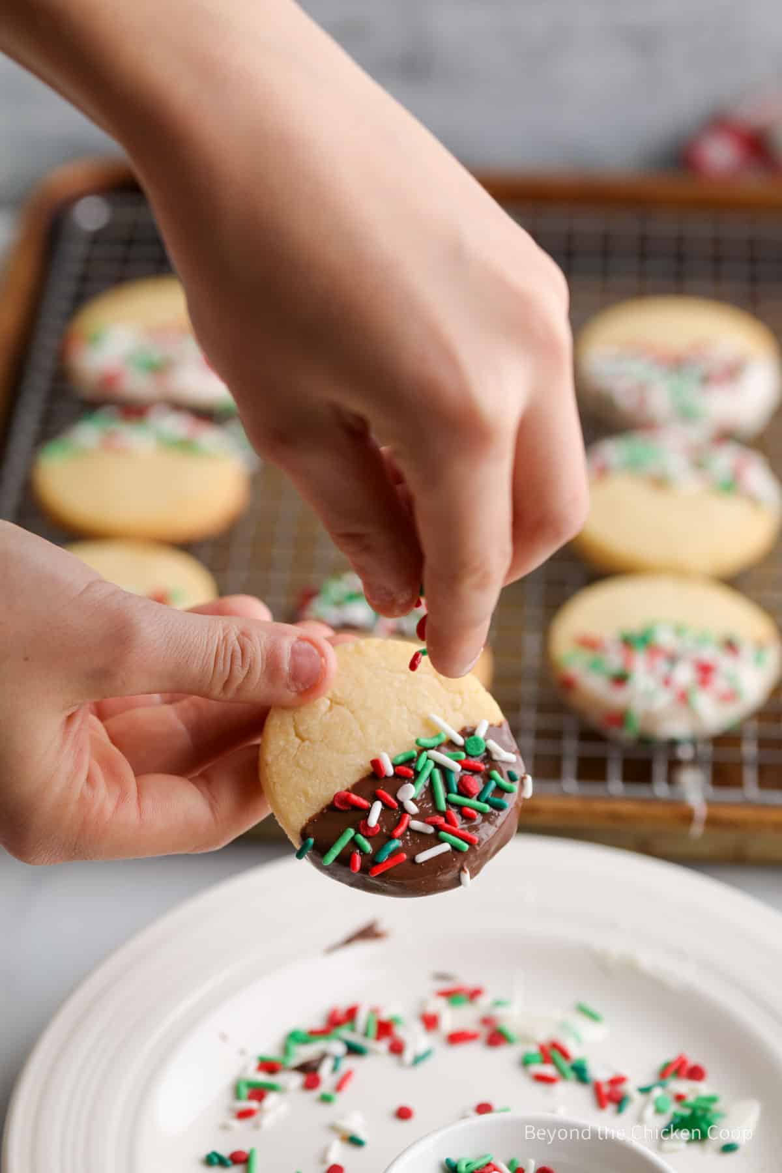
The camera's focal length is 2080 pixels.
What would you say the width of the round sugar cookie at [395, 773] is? about 0.059 m
